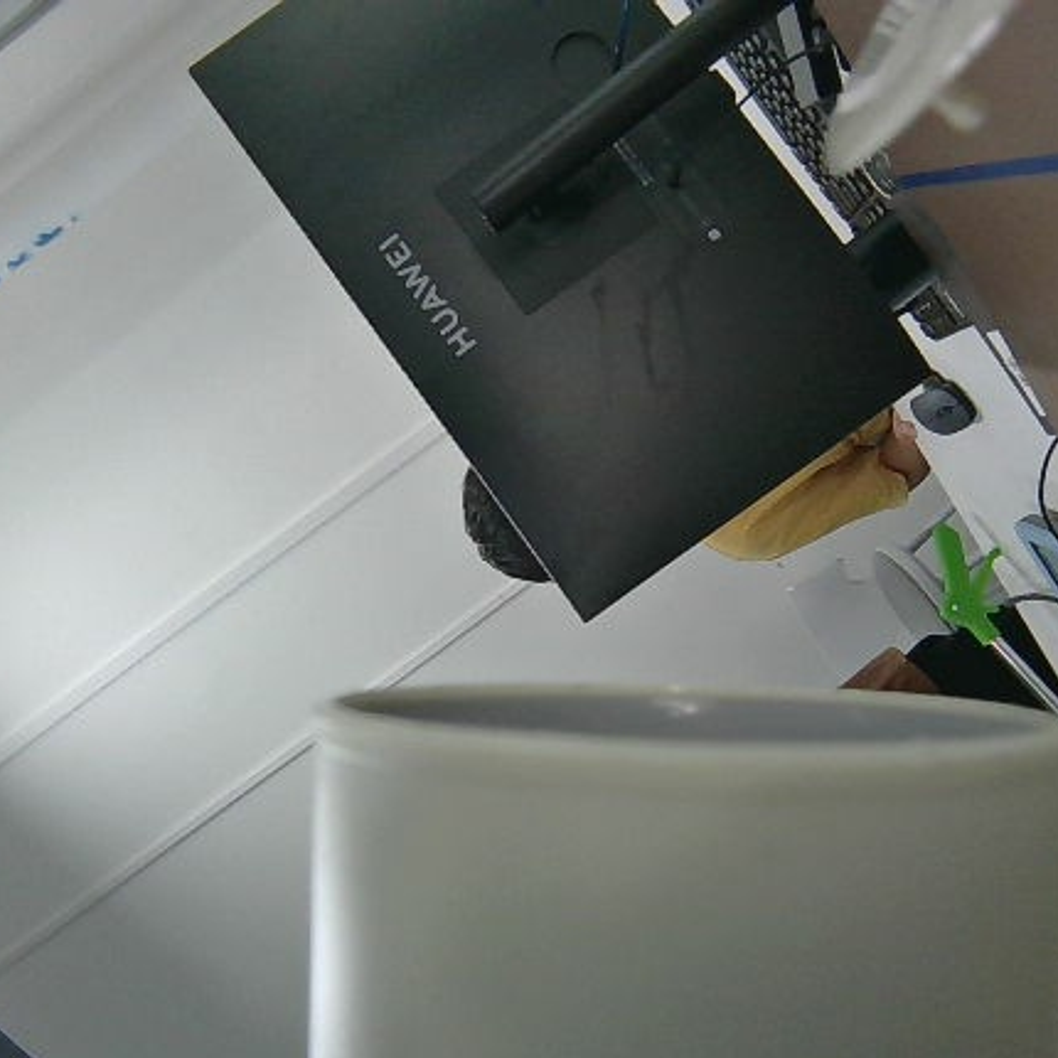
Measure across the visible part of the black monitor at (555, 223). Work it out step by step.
Physical span ≈ 31.3 cm
Opposite edges: (388, 345), (731, 97)
Span in pixels = sqrt((731 - 388)^2 + (345 - 97)^2) = 423 px
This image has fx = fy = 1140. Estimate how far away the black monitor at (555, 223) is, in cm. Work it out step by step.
Depth = focal length * physical span / span in pixels = 1140 * 31.3 / 423 = 84.4 cm
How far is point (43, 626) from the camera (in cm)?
267.8
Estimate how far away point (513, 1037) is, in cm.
9.7
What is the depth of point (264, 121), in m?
0.86
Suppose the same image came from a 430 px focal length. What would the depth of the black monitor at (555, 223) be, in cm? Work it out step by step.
Depth = focal length * physical span / span in pixels = 430 * 31.3 / 423 = 31.8 cm
